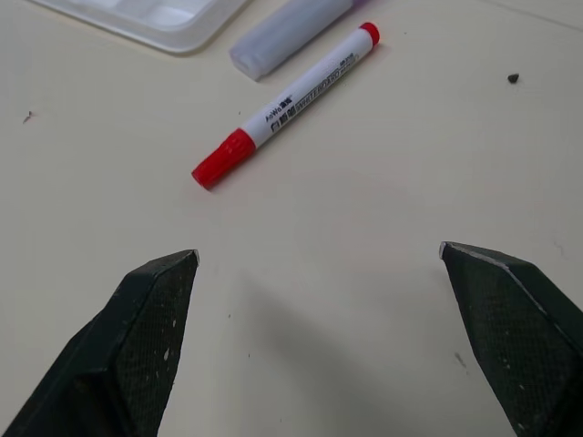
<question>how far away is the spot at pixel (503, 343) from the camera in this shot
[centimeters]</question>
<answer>Maybe 7.4 centimeters.</answer>
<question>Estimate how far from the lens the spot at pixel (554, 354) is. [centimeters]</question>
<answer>About 6.0 centimeters from the camera.</answer>
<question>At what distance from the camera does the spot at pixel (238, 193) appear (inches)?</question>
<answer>Somewhere near 6.9 inches.</answer>
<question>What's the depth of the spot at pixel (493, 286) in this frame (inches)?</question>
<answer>It's roughly 3.1 inches from the lens.</answer>
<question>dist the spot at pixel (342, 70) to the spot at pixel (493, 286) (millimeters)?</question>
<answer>Around 149 millimeters.</answer>
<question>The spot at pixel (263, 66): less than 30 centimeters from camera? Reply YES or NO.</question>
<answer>YES</answer>
